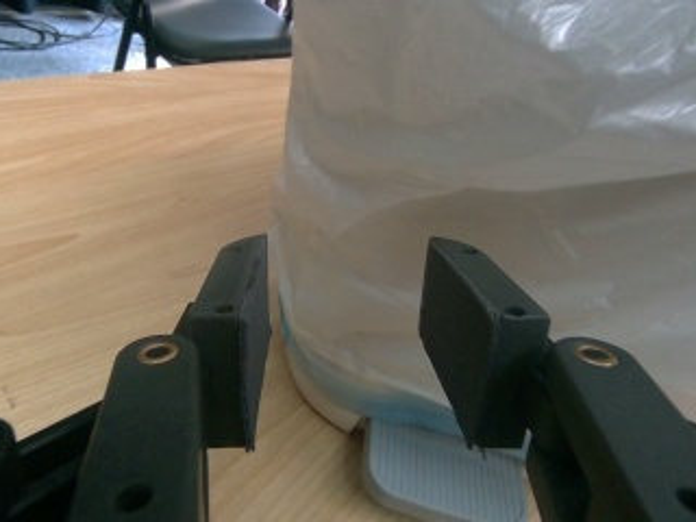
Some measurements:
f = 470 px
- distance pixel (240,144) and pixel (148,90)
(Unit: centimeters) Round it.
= 11
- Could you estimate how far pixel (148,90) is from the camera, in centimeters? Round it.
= 41
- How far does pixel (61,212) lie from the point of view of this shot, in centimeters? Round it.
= 27
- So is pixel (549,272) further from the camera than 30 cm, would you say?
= No.
